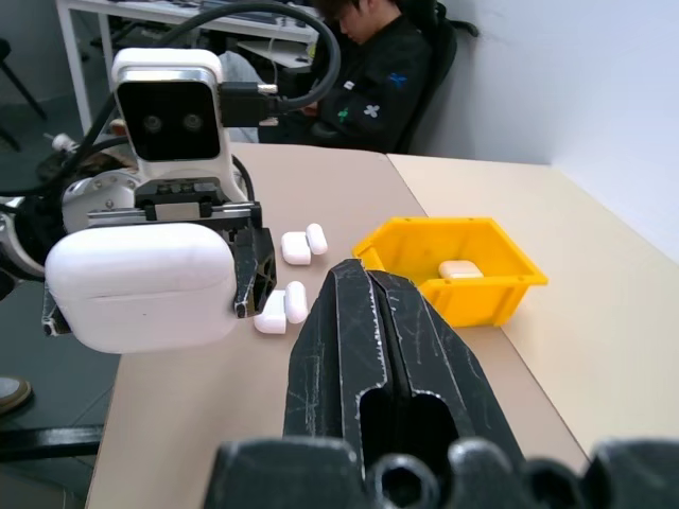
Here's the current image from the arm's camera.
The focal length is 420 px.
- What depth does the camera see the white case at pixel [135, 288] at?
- 4.4 in
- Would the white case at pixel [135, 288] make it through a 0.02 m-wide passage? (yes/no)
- no
